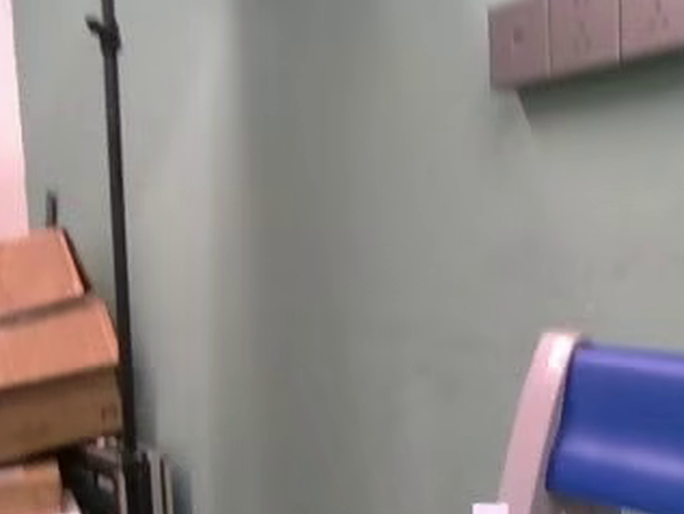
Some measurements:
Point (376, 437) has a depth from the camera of 1.177 m.
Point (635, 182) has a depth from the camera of 0.802 m.
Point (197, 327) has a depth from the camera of 1.642 m.
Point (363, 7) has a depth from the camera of 1.156 m.
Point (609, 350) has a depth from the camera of 0.371 m.
